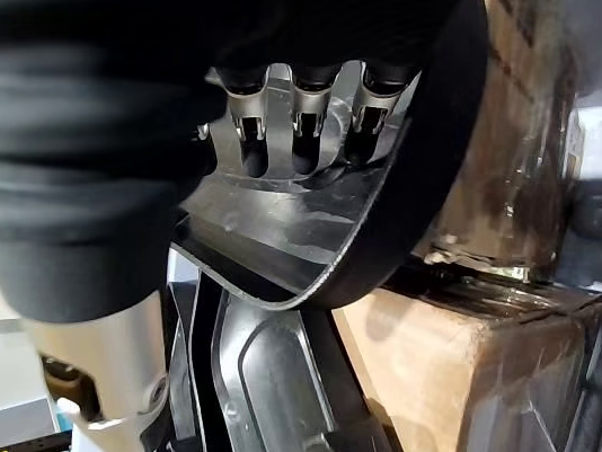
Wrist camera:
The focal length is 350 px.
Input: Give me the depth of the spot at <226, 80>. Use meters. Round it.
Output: 0.11m from the camera.
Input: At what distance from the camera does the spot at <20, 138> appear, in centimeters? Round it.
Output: The camera is 4cm from the spot at <20, 138>.
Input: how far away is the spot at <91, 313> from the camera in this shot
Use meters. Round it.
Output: Roughly 0.06m from the viewpoint.
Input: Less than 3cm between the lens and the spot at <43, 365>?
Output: No
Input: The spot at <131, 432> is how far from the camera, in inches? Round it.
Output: It's about 3in away.
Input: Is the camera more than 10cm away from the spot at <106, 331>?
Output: No
